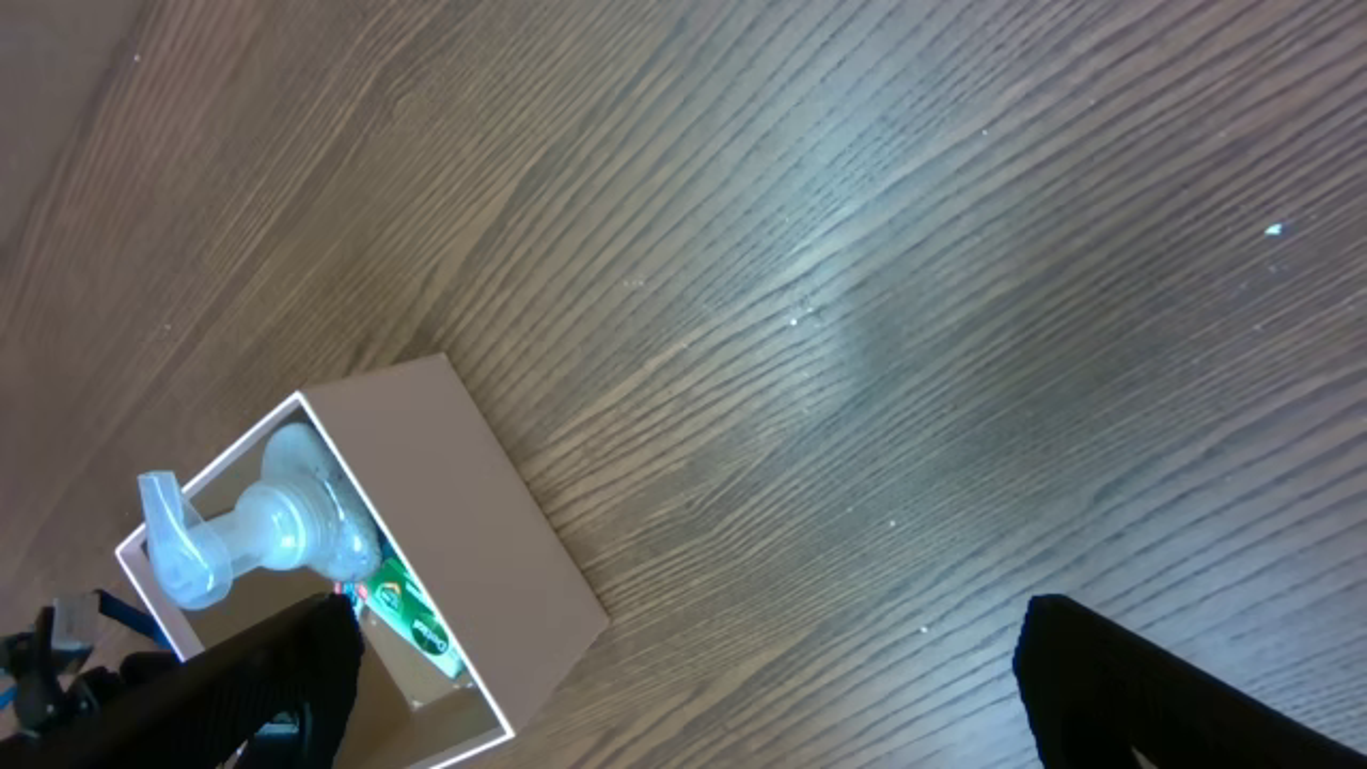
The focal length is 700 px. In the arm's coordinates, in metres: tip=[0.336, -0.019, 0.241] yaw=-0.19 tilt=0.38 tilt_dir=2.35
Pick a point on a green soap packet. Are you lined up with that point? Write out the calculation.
Green soap packet: pixel (391, 594)
Where the gripper would land: (848, 348)
Offset right in the picture ≈ -0.263 m
Offset up in the picture ≈ -0.166 m
Picture right, in the arm's axes = (cos(yaw), sin(yaw)) = (cos(-0.19), sin(-0.19)) = (0.982, -0.189)
Picture up, in the arm's axes = (-sin(yaw), cos(yaw)) = (0.189, 0.982)
Move = offset right * picture right + offset up * picture up = -0.263 * (0.982, -0.189) + (-0.166) * (0.189, 0.982) = (-0.290, -0.113) m
Target = tip + move = (0.336, -0.019) + (-0.290, -0.113) = (0.046, -0.132) m
Distance to move = sqrt((-0.290)^2 + (-0.113)^2) = 0.311 m
Lined up (within 0.02 m)? 0.311 >= 0.02, so no
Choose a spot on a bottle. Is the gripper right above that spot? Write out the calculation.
Bottle: pixel (295, 524)
Where the gripper would land: (848, 348)
Offset right in the picture ≈ -0.224 m
Offset up in the picture ≈ -0.074 m
Picture right, in the arm's axes = (cos(yaw), sin(yaw)) = (cos(-0.19), sin(-0.19)) = (0.982, -0.189)
Picture up, in the arm's axes = (-sin(yaw), cos(yaw)) = (0.189, 0.982)
Move = offset right * picture right + offset up * picture up = -0.224 * (0.982, -0.189) + (-0.074) * (0.189, 0.982) = (-0.234, -0.030) m
Target = tip + move = (0.336, -0.019) + (-0.234, -0.030) = (0.102, -0.049) m
Distance to move = sqrt((-0.234)^2 + (-0.030)^2) = 0.236 m
Lined up (within 0.02 m)? 0.236 >= 0.02, so no
